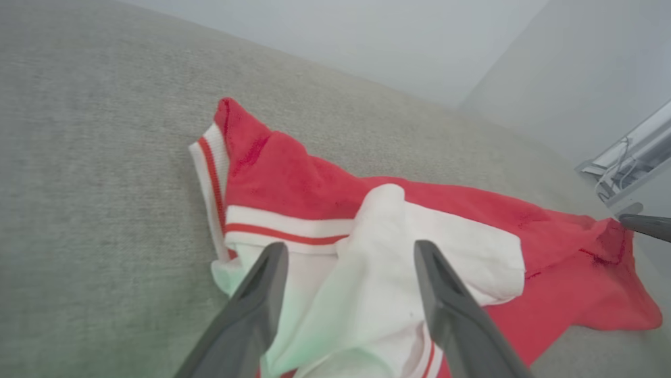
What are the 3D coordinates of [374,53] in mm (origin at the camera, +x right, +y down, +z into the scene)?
(70, -240, 583)

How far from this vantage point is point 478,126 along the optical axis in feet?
1.324

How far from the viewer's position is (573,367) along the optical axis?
0.217 metres

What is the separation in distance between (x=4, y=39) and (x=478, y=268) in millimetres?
273

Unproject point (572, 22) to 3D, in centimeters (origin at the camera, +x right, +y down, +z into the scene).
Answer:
(47.1, -33.2, 61.8)

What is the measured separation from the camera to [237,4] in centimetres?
45.4

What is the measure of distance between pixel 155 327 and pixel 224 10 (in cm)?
45.2

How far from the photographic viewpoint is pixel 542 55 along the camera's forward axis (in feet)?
2.136

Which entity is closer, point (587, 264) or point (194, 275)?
point (194, 275)

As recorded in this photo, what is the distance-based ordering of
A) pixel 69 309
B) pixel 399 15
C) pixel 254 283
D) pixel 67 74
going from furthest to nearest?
pixel 399 15
pixel 67 74
pixel 69 309
pixel 254 283

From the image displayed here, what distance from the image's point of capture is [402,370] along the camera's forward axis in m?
0.122

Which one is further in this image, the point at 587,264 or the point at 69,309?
the point at 587,264

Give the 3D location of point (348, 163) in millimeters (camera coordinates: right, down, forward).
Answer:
(9, -17, 228)

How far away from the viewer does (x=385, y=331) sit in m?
0.122

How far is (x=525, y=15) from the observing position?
2.007 feet

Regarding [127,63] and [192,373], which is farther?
[127,63]

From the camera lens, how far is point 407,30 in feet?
1.853

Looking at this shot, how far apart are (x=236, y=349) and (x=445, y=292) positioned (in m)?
0.049

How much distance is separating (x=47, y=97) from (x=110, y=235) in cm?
8.4

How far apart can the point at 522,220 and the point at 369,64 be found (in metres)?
0.423

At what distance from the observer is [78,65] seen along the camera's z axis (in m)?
0.183

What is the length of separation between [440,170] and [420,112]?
90mm

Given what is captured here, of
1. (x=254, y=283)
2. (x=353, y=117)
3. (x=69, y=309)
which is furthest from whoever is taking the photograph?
(x=353, y=117)
